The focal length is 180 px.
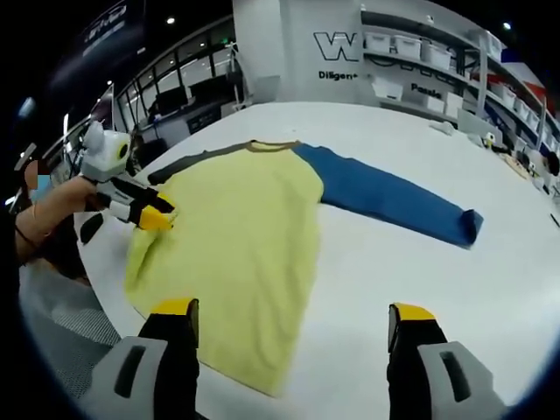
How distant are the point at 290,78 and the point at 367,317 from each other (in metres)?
2.762

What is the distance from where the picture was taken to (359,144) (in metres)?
0.396

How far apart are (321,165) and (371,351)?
0.956ft

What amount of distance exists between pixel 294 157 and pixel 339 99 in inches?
95.70

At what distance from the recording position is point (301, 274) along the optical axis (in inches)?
6.96

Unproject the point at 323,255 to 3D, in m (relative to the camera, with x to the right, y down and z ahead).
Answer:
(0.035, 0.038, 0.192)

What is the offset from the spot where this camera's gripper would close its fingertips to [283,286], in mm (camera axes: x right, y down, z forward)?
(-18, 9, 42)

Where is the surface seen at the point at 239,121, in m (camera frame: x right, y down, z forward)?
(-0.220, -0.424, 0.696)

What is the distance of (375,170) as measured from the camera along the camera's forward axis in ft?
0.984

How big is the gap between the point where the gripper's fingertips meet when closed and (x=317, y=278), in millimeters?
48

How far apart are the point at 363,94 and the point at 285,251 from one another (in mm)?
1581

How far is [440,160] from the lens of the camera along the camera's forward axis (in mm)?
343

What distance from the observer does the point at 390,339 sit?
0.075 m

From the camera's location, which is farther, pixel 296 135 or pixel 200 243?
pixel 296 135

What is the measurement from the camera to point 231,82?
1934 millimetres

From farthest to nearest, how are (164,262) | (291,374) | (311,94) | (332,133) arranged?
(311,94) > (332,133) > (164,262) > (291,374)

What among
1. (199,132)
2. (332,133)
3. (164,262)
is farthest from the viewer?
(199,132)

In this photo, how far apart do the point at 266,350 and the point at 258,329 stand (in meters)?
0.021

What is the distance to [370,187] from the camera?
26.2cm

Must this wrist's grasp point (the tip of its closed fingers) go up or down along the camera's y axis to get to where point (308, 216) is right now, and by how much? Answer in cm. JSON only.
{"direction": "up", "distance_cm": 5.9}

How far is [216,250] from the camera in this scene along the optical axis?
20.7 centimetres

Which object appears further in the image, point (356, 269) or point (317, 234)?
point (317, 234)

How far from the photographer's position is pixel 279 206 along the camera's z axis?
25.3 centimetres

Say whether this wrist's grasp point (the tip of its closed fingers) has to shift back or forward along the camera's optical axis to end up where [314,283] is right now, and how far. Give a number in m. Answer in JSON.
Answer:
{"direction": "forward", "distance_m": 0.042}

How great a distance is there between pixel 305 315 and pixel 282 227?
0.112 metres

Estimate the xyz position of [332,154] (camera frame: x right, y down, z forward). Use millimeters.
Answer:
(84, -131, 350)

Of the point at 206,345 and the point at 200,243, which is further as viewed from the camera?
the point at 200,243
